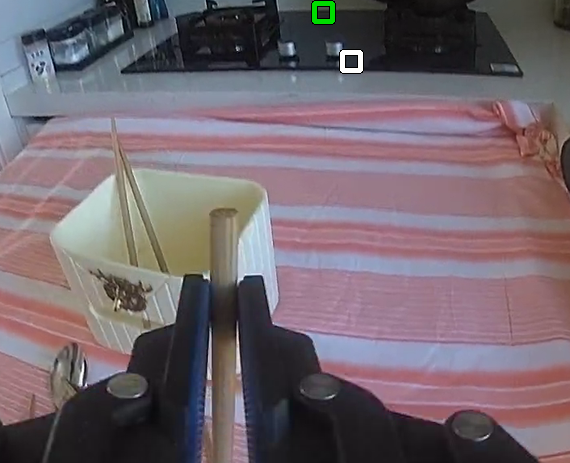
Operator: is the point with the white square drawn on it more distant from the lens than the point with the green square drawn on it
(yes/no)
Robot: No.
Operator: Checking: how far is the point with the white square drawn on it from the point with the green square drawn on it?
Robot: Approx. 15.5 inches.
